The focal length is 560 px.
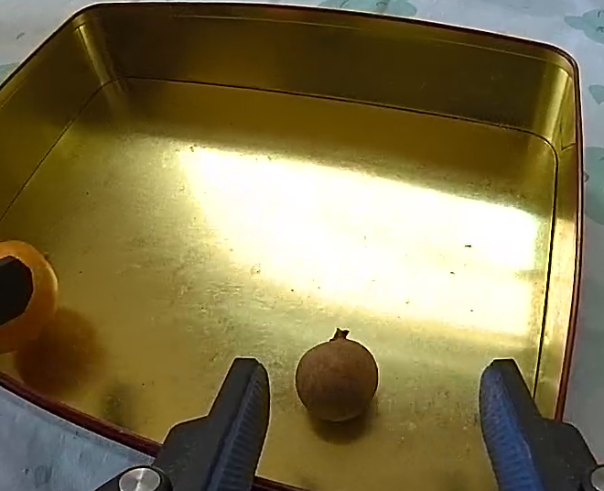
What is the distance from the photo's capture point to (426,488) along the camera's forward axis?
0.508ft

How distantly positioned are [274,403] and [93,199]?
128 mm

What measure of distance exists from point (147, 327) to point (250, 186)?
7.3 centimetres

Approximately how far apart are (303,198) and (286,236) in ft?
0.064

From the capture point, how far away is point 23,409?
185 millimetres

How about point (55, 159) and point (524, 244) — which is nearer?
point (524, 244)

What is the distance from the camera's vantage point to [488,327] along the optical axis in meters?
0.183

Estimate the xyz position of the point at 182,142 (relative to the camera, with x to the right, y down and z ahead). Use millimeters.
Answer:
(-56, -47, 255)

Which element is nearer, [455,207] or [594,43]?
[455,207]

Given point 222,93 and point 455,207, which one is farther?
point 222,93

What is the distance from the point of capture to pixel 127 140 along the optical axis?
0.262 metres

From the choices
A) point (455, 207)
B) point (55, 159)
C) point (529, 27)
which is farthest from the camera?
point (529, 27)

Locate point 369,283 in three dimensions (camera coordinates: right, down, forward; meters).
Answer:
(0.024, 0.014, 0.200)

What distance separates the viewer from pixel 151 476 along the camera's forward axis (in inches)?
3.19

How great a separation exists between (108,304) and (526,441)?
0.167 m

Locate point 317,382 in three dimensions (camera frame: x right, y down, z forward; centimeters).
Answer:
(0.4, 4.0, 16.3)

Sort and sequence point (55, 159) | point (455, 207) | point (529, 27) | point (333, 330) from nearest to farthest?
point (333, 330), point (455, 207), point (55, 159), point (529, 27)

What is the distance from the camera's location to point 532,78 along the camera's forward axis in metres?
0.203

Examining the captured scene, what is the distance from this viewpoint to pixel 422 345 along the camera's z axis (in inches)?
7.19

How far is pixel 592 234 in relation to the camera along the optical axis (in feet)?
0.649

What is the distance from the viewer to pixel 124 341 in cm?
19.8

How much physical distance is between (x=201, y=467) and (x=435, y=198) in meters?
0.159

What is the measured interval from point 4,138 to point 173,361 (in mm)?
134
